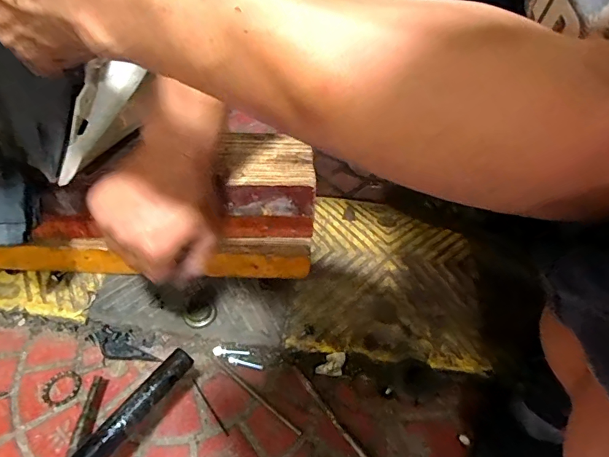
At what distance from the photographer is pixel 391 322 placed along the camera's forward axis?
0.530 meters

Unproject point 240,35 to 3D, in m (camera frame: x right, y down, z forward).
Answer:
(-0.027, -0.081, 0.178)

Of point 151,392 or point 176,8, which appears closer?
point 176,8

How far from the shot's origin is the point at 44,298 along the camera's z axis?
0.538m

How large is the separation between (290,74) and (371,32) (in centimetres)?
3.6

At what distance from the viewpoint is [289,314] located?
538 millimetres

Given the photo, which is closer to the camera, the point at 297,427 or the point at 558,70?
the point at 558,70

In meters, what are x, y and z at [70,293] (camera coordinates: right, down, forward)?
(-0.297, 0.083, 0.542)

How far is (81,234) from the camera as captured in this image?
52.8 centimetres

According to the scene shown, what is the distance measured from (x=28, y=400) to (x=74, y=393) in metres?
0.047

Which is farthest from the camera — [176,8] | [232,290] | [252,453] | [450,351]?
[232,290]

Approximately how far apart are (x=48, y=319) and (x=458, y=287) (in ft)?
1.713

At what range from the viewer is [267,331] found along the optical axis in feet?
1.718

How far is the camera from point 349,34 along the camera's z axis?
169 millimetres

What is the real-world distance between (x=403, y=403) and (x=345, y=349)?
8.7 cm

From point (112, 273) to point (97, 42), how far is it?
41.6 cm

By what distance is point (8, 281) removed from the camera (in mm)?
550

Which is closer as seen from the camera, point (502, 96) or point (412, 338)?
point (502, 96)

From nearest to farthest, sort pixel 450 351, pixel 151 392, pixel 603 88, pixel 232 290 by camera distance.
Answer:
pixel 603 88
pixel 151 392
pixel 450 351
pixel 232 290

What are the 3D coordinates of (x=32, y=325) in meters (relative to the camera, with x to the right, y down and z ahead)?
(-0.338, 0.121, 0.530)

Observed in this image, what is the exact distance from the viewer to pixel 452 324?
0.527 metres

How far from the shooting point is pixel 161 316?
1.745 feet

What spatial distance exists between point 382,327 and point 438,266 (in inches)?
4.91
